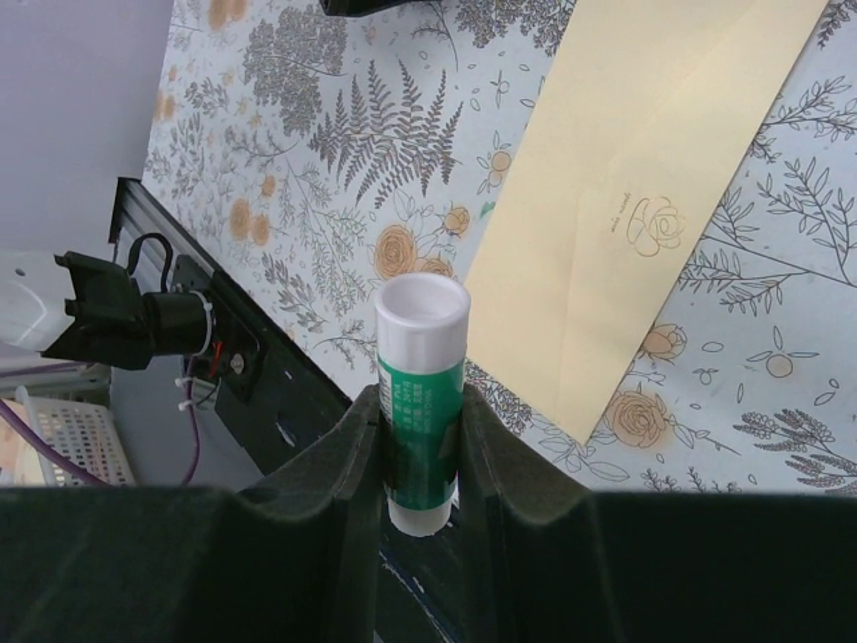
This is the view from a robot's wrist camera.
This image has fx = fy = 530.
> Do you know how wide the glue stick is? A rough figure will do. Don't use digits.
eighteen millimetres
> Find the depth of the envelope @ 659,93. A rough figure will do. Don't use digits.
two hundred thirty-seven millimetres
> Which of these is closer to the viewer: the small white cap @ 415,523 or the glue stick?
the glue stick
